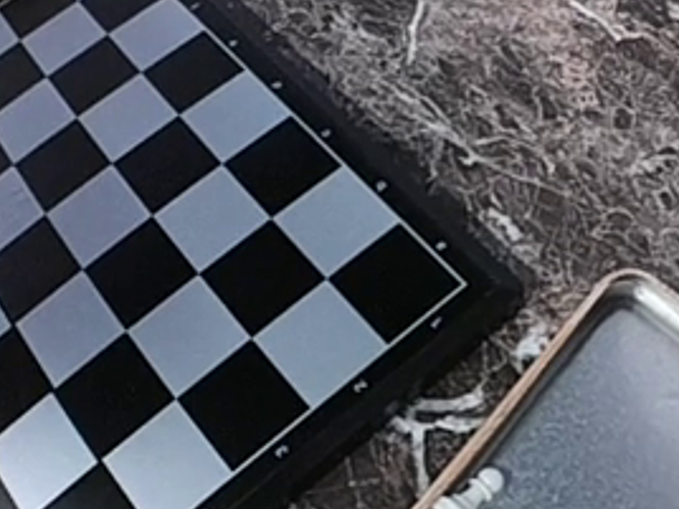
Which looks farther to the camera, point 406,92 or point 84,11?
point 84,11

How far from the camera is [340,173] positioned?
307mm

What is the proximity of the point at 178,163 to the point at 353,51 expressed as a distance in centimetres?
9.0

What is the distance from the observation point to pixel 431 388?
28.2 cm

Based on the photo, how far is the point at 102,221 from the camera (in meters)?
0.312

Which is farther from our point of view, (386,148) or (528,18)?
(528,18)

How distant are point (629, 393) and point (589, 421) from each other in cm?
1.7

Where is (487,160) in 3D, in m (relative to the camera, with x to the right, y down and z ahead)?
(0.055, -0.035, 0.321)

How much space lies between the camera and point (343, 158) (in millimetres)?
310

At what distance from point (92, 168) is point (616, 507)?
224 millimetres

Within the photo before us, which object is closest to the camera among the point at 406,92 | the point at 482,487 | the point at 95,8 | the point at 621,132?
the point at 482,487

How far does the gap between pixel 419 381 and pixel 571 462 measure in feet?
0.179

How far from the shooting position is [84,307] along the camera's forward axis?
0.296 metres

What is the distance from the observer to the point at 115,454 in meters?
0.269

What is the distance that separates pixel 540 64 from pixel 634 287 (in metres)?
0.108

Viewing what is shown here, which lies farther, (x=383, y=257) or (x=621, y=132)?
(x=621, y=132)

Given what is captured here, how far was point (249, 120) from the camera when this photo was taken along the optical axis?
1.062ft

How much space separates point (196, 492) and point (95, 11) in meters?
0.219

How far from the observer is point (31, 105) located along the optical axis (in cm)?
34.7

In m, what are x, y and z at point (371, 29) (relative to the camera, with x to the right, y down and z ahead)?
(0.012, -0.095, 0.361)

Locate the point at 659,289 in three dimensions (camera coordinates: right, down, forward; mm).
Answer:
(105, 11, 272)

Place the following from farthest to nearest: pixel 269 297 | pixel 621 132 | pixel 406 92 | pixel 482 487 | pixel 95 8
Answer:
pixel 95 8
pixel 406 92
pixel 621 132
pixel 269 297
pixel 482 487

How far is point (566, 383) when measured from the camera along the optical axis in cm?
27.2
